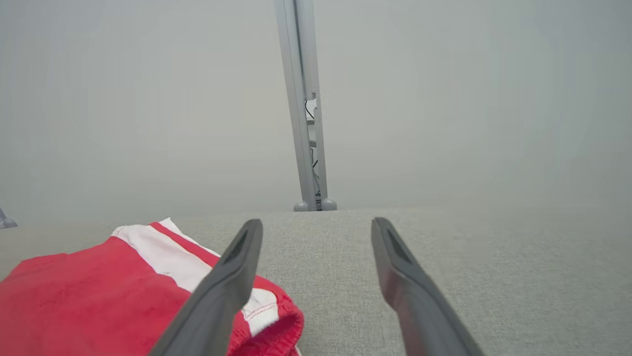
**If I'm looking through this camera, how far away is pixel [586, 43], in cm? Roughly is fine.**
Roughly 53cm.

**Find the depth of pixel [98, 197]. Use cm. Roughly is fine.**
Pixel [98, 197] sits about 75cm away.

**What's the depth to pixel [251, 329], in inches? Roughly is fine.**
Maybe 6in.

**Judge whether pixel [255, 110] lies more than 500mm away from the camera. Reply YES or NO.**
YES.

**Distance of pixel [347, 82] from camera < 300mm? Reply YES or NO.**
NO.

